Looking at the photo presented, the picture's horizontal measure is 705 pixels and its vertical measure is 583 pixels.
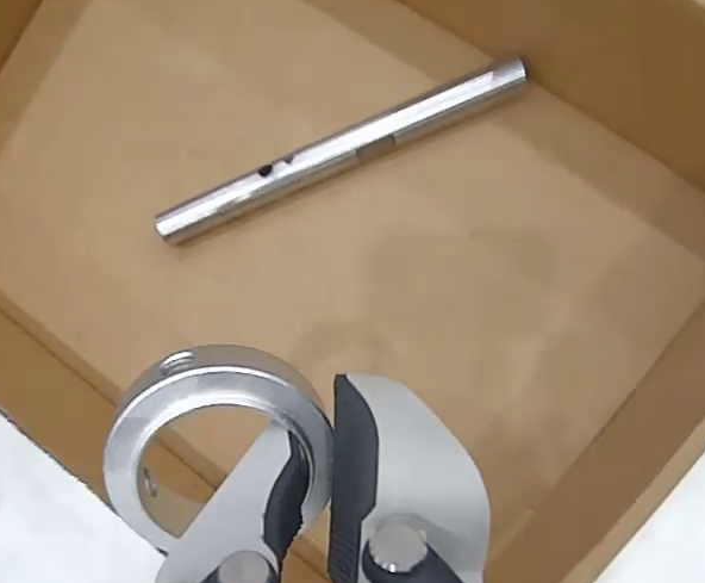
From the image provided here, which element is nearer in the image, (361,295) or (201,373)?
(201,373)

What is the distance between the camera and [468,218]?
23.3cm

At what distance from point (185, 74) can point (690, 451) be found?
0.797ft

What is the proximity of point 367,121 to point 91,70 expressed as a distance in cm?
13.7

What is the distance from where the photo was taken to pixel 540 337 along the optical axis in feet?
0.727

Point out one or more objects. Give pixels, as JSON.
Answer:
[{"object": "metal ring", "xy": [207, 364]}]

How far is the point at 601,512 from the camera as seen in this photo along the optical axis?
165 mm

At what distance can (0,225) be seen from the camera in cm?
26.5

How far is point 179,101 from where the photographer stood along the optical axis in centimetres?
26.1

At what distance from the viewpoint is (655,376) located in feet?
0.673

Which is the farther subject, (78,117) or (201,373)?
(78,117)

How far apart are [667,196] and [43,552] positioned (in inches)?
12.12

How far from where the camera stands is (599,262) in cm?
22.2

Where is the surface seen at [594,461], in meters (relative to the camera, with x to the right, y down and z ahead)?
(0.086, 0.061, 0.198)

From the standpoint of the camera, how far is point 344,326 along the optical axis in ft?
0.775

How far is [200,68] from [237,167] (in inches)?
1.90

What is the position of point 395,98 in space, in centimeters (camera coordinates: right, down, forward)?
(1.7, -7.7, 24.3)
